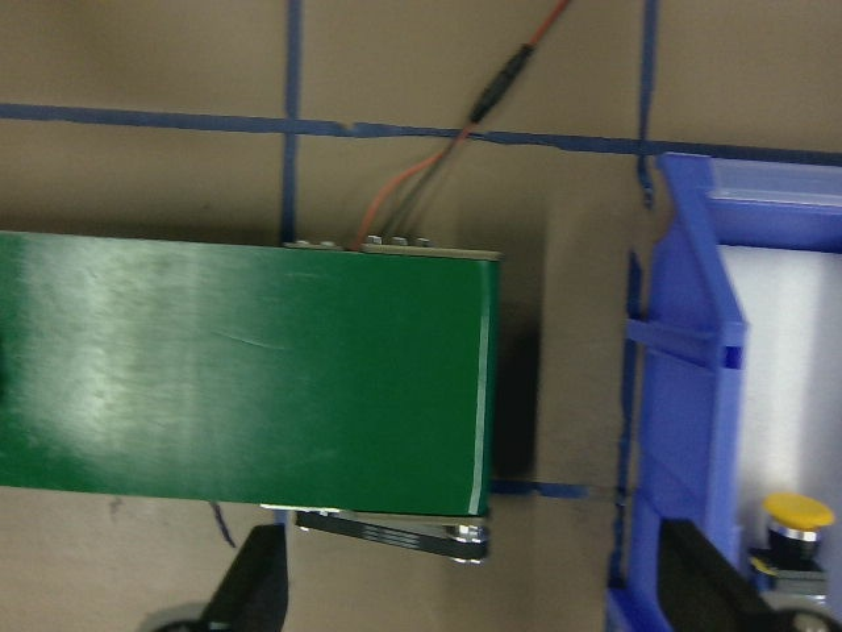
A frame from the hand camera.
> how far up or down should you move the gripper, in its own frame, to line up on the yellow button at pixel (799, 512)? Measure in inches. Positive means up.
-3.3
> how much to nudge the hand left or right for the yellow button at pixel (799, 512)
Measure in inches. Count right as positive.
8.6
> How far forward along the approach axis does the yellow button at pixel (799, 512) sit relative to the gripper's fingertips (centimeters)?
20.7
